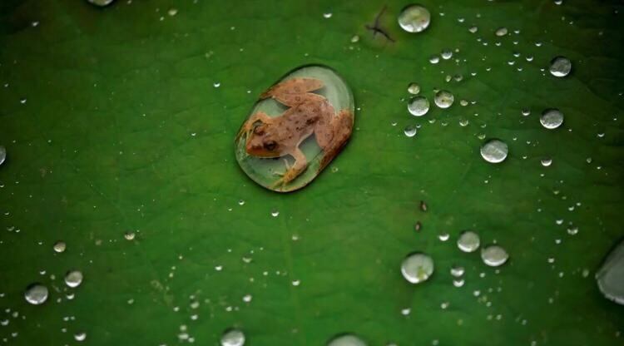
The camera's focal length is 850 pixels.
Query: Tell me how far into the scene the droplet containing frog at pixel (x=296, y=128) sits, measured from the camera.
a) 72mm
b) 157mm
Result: b
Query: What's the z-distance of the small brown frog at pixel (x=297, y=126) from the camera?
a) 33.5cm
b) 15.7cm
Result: b
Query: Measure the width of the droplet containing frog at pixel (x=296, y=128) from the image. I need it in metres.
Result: 0.017m
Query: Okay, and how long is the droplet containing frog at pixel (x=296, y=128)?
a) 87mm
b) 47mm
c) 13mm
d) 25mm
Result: d
